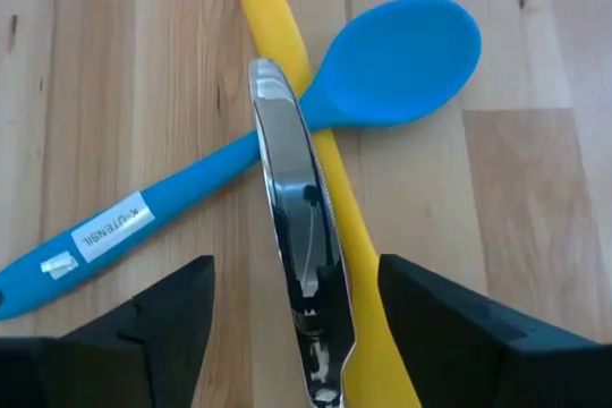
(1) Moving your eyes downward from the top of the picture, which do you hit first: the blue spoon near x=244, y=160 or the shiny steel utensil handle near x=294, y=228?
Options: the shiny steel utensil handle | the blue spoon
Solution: the blue spoon
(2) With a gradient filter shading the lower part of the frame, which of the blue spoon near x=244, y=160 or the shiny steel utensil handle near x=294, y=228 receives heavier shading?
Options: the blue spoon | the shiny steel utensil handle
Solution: the shiny steel utensil handle
